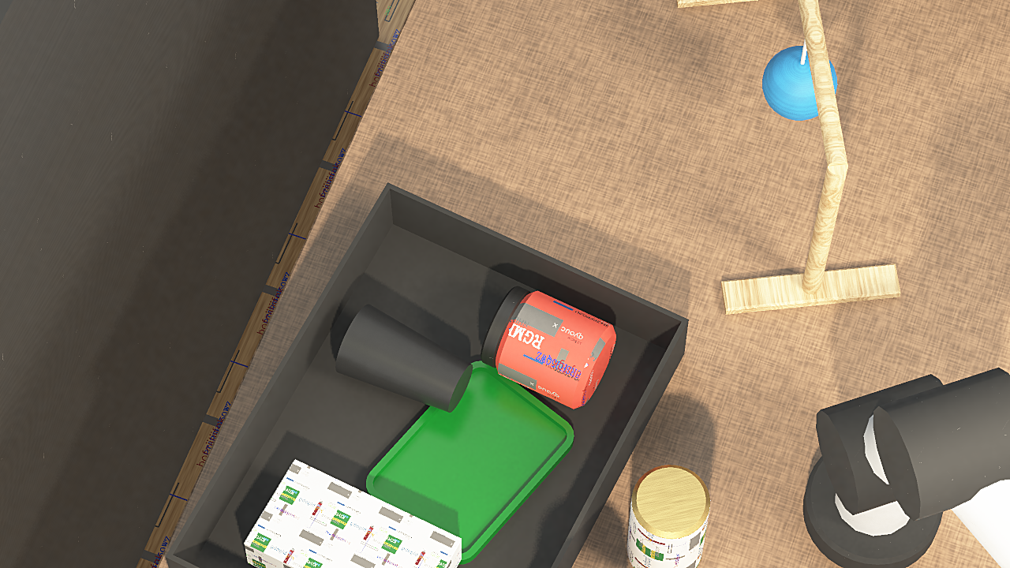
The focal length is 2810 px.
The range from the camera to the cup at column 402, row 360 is 8.1 feet.
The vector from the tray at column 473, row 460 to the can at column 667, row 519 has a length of 0.7 feet.
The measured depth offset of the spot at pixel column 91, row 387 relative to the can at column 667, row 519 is 1.9 feet.
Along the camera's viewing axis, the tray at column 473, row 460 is 8.2 feet out.
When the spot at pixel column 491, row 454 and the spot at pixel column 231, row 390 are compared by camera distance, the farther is the spot at pixel column 231, row 390.
